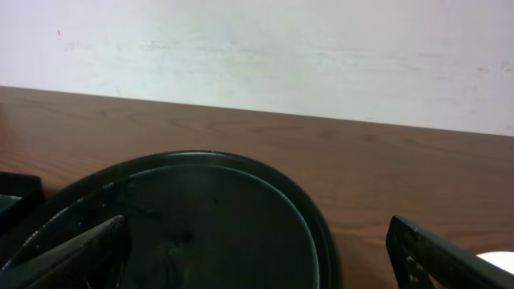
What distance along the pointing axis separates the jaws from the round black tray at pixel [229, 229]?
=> The round black tray at pixel [229, 229]: 166 mm.
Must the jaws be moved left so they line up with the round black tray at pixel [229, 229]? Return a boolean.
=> True
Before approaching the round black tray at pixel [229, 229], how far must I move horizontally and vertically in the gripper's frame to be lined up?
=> The gripper should go 31 mm to the left and 150 mm down.
